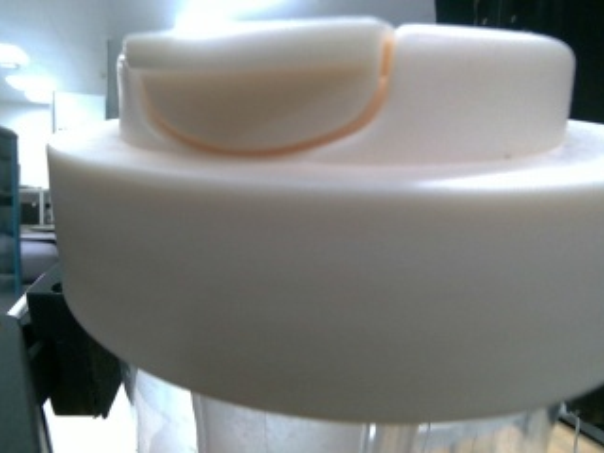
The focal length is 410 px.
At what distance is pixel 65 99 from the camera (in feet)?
13.306

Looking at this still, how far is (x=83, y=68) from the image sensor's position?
405.1 cm

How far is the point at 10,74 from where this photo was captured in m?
3.906

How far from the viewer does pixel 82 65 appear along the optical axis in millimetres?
4041

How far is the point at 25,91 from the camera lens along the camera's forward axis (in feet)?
12.987

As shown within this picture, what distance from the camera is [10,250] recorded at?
4.911ft

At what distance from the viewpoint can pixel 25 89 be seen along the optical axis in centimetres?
395.9

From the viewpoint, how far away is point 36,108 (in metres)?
4.002

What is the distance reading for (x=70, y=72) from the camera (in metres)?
4.026
